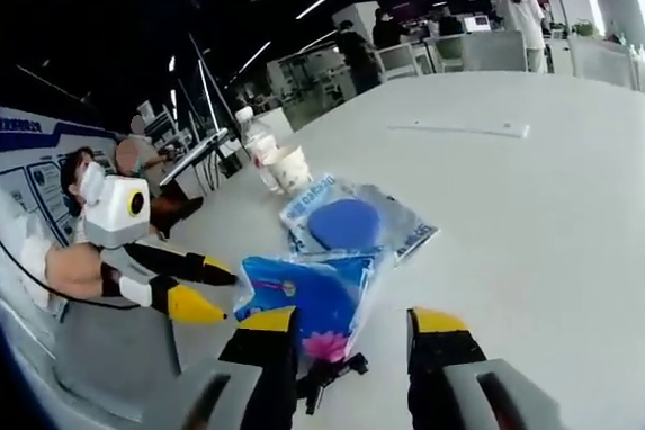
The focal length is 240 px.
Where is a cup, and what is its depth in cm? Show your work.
Pixel: (287, 166)
Opposite edges: (276, 179), (304, 157)
Apparent span = √((304 − 276)² + (179 − 157)²) = 36 px
Real span ≈ 5.7 cm
Depth = focal length × real span ÷ apparent span = 240 × 5.7 ÷ 36 = 38.0 cm
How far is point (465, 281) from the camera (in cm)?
17.1
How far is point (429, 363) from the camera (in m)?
0.063
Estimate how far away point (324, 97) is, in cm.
459.1
